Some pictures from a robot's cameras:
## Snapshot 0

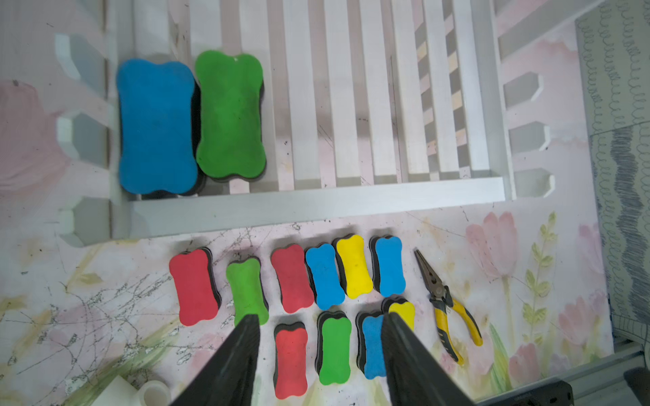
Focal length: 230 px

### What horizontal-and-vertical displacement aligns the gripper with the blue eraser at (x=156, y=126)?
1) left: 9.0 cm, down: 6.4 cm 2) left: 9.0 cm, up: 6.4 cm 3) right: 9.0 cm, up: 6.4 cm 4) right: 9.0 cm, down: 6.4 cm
2)

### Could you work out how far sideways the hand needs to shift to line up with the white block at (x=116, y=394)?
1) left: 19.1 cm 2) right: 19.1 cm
1)

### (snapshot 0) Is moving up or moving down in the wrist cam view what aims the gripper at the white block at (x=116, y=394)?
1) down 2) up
1)

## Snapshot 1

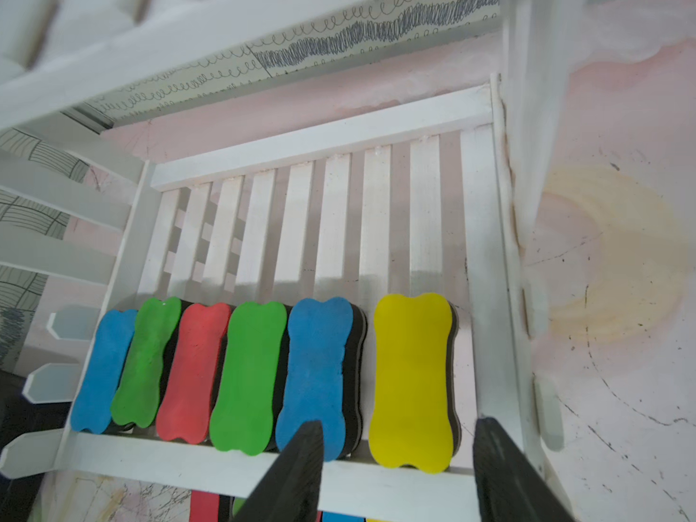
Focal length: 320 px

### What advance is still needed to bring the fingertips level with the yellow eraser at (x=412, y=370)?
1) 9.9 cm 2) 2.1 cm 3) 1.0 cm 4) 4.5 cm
4)

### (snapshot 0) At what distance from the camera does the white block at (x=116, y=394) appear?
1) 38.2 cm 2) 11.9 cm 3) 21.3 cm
3)

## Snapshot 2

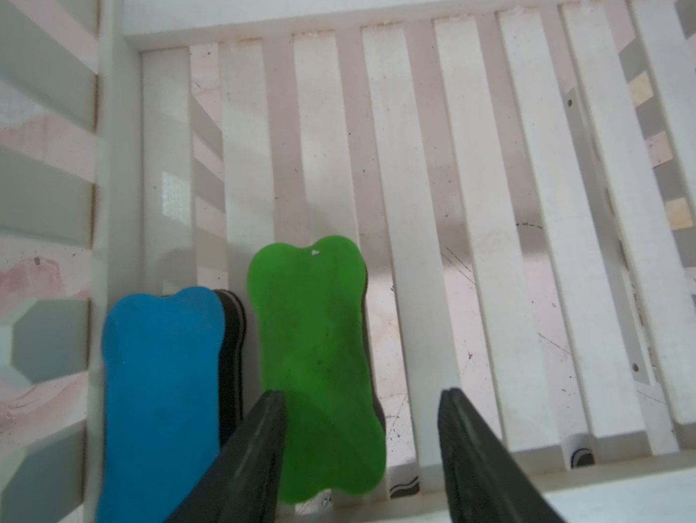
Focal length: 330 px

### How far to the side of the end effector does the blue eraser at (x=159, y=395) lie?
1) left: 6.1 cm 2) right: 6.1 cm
1)

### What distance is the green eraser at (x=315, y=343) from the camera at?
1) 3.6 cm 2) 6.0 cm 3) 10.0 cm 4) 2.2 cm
3)

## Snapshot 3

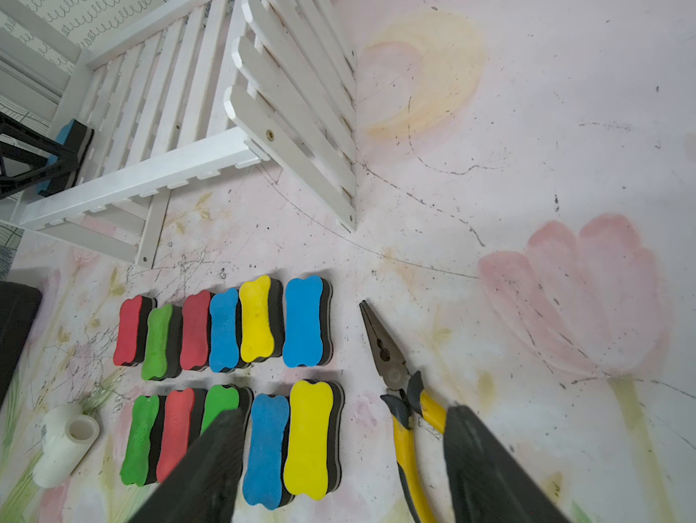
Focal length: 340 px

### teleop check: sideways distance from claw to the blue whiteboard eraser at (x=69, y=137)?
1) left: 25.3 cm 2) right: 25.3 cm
1)

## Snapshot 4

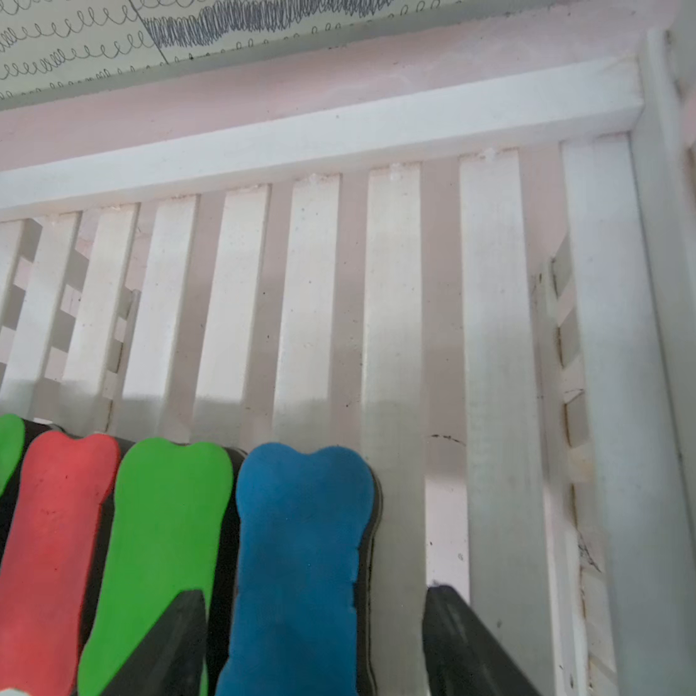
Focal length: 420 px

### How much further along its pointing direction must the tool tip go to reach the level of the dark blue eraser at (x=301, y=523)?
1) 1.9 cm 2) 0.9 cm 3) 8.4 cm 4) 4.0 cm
1)

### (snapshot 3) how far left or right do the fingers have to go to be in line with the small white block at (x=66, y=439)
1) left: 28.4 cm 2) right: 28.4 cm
1)

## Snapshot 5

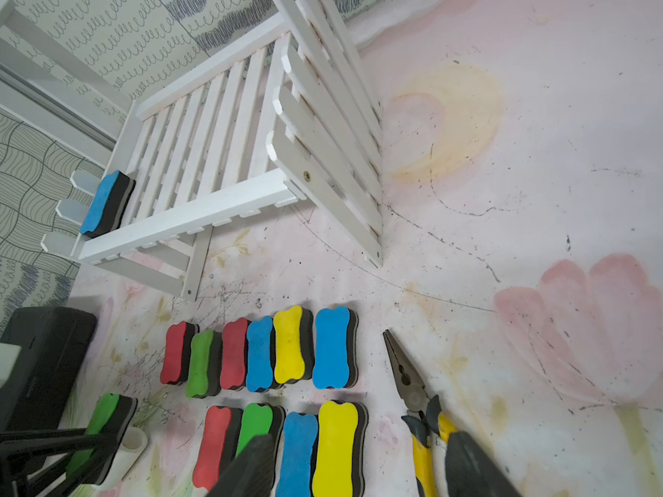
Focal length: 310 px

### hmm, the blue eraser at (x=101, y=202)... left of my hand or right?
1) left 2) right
1)

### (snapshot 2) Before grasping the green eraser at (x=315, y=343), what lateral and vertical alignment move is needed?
left: 1.4 cm, up: 1.3 cm

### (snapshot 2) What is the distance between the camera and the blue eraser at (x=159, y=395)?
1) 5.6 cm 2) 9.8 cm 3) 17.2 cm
2)

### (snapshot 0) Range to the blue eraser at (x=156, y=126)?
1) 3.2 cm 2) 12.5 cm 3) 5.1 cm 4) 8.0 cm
2)

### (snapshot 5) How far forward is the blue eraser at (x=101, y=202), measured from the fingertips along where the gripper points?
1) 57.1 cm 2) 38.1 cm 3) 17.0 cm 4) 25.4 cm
4)

